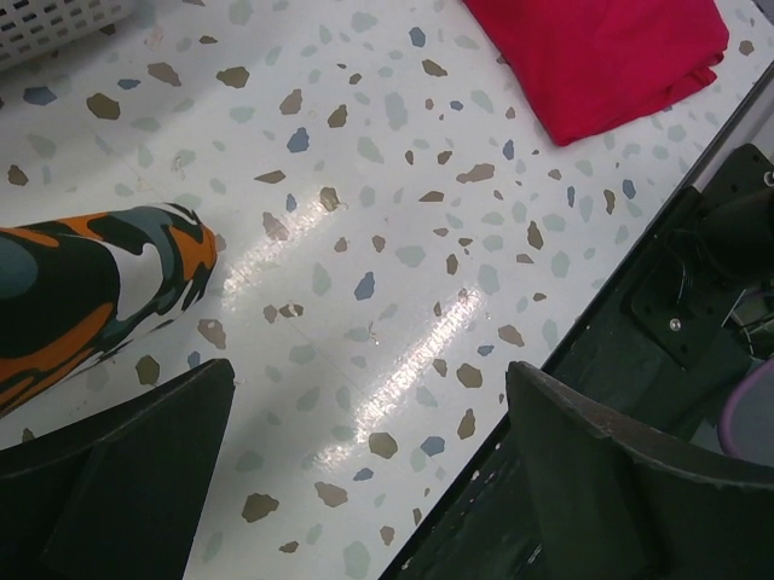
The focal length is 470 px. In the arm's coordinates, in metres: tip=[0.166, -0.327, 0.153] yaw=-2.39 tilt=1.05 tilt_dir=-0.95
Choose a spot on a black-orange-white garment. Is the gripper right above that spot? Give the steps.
Black-orange-white garment: pixel (90, 283)
Where the gripper would land: (323, 378)
Gap right in the image ~ -0.079 m
Gap up in the image ~ 0.022 m
Image right, in the arm's axes = (cos(yaw), sin(yaw)) = (cos(-2.39), sin(-2.39)) = (-0.731, -0.683)
Image up, in the arm's axes = (-sin(yaw), cos(yaw)) = (0.683, -0.731)
Move = gap right * image right + gap up * image up = -0.079 * (-0.731, -0.683) + 0.022 * (0.683, -0.731) = (0.073, 0.038) m
Goal = tip + move = (0.166, -0.327) + (0.073, 0.038) = (0.239, -0.289) m
Distance to move = sqrt(0.073**2 + 0.038**2) = 0.082 m
Lined up (within 0.02 m)? 0.082 >= 0.02, so no
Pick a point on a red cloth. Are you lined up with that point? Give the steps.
Red cloth: pixel (598, 65)
Where the gripper would land: (323, 378)
Gap right in the image ~ 0.190 m
Gap up in the image ~ 0.228 m
Image right, in the arm's axes = (cos(yaw), sin(yaw)) = (cos(-2.39), sin(-2.39)) = (-0.731, -0.683)
Image up, in the arm's axes = (-sin(yaw), cos(yaw)) = (0.683, -0.731)
Move = gap right * image right + gap up * image up = 0.190 * (-0.731, -0.683) + 0.228 * (0.683, -0.731) = (0.017, -0.296) m
Goal = tip + move = (0.166, -0.327) + (0.017, -0.296) = (0.183, -0.623) m
Distance to move = sqrt(0.017**2 + (-0.296)**2) = 0.296 m
Lined up (within 0.02 m)? 0.296 >= 0.02, so no
